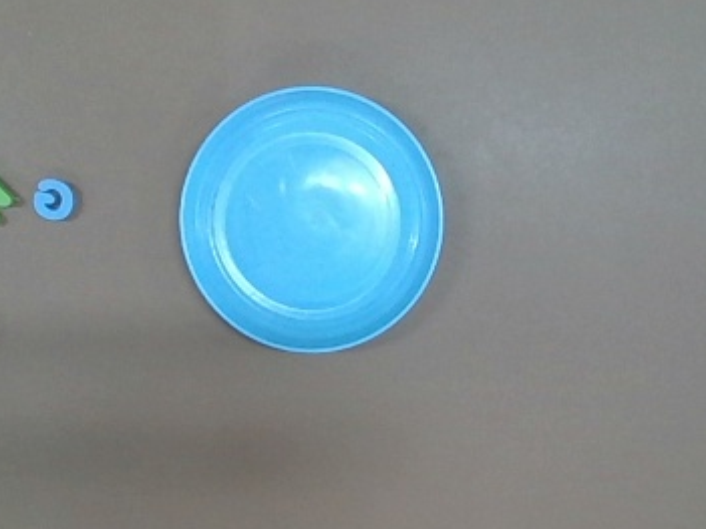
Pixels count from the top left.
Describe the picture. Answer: A round blue plate sits on a plain grayish-brown surface, with a small blue C-shaped piece to its left and part of a green object at the left edge.
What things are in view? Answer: A blue plate, a small blue C-shaped piece, and part of a green object on a grayish-brown surface.
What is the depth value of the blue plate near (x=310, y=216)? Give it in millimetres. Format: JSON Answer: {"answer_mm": 610}
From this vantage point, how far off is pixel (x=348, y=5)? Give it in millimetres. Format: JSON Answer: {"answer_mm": 605}
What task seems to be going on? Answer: It isn't clear, but it may involve putting the small blue piece on the plate.
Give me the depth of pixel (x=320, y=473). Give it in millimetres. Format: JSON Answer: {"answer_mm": 623}
